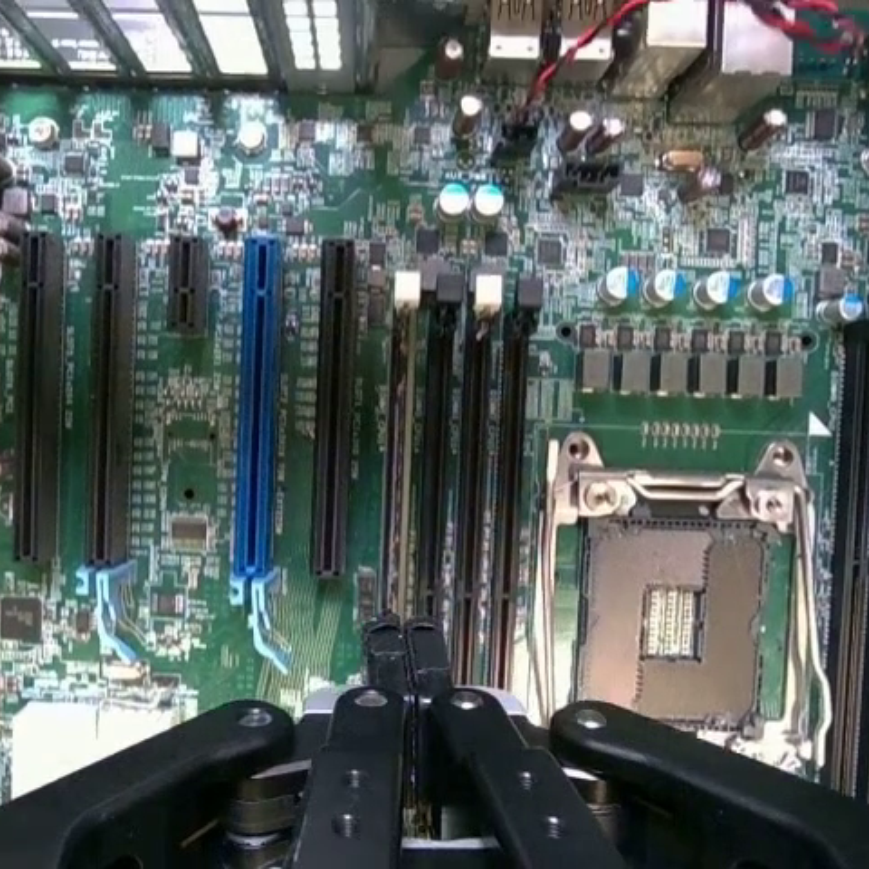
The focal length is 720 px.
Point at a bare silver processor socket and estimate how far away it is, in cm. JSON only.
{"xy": [672, 607], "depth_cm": 19.6}
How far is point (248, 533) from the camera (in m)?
0.193
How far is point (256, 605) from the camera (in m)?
0.185
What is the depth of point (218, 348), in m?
0.199
